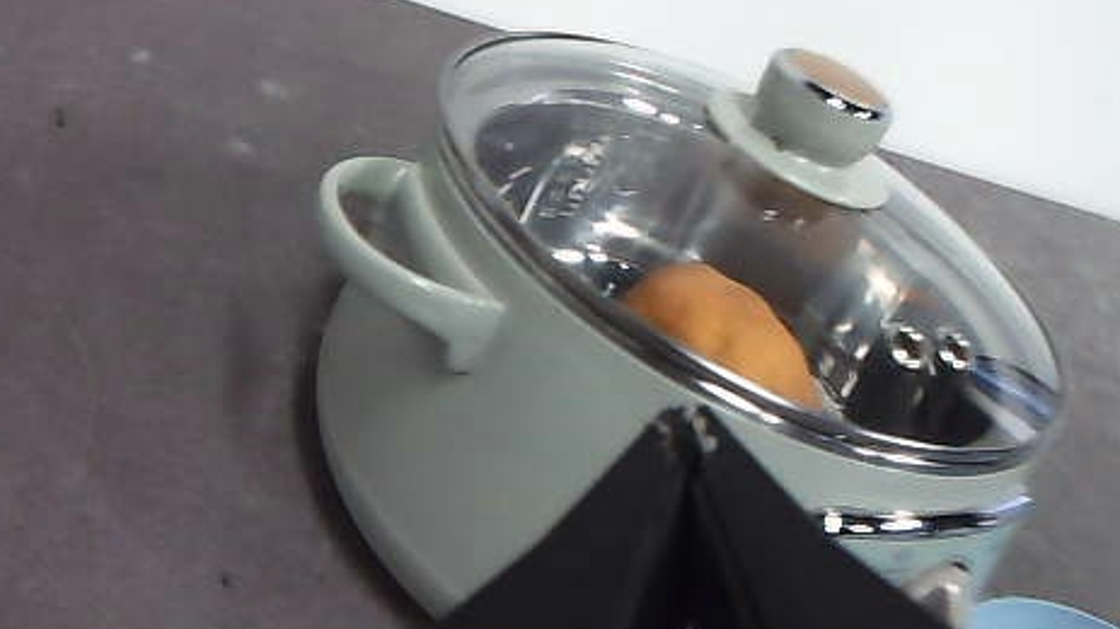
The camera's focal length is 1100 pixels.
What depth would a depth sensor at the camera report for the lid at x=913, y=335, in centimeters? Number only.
44.7
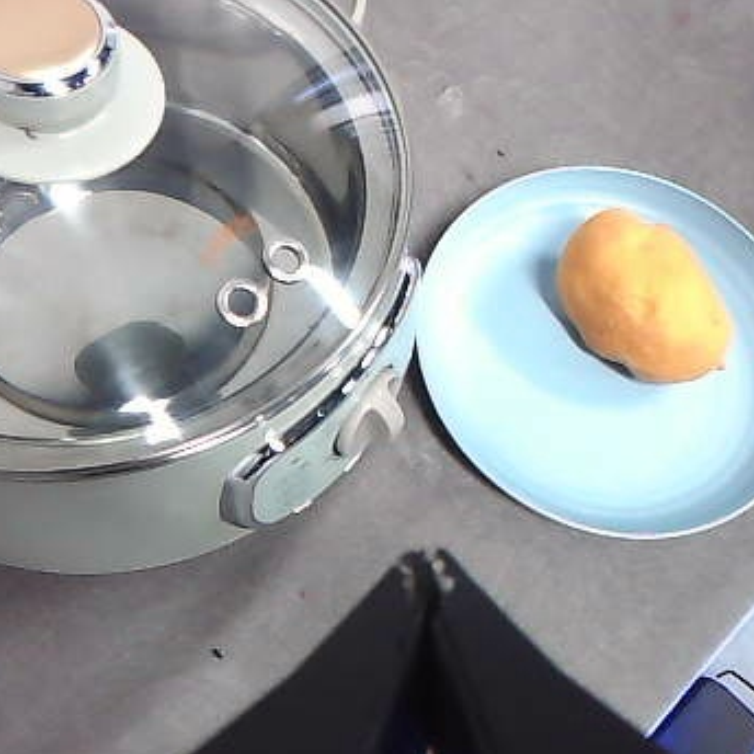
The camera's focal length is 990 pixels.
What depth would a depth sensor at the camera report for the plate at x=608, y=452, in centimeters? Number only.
47.9
